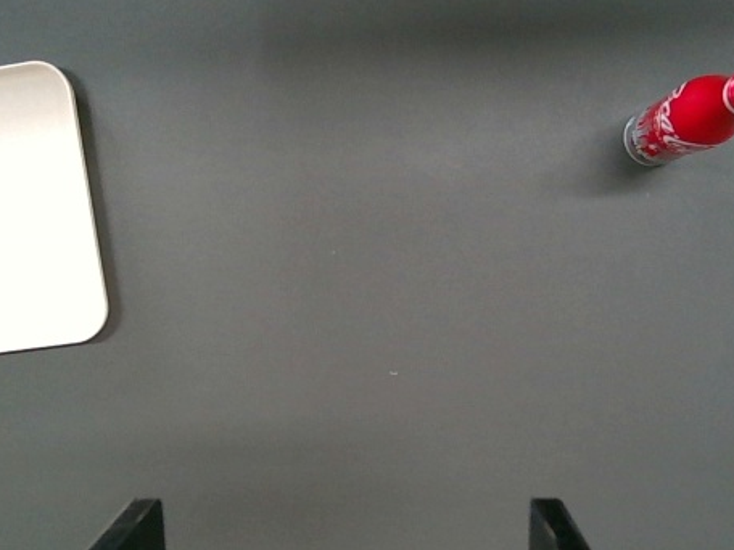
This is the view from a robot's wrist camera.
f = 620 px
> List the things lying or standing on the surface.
A bottle and a white tray-like object
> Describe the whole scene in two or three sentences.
The camera looks down on a plain grey surface that is mostly empty. A flat white object with rounded corners is cut off by the left edge, and a red bottle with white markings is at the upper right. Two dark gripper tips show along the bottom edge.
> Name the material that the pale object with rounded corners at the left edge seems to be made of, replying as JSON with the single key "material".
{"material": "plastic"}
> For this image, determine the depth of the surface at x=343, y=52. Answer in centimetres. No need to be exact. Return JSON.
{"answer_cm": 57}
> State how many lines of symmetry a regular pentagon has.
Five
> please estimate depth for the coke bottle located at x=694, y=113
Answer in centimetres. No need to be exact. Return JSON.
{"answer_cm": 43}
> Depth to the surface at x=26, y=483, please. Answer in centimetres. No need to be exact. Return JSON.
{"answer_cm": 61}
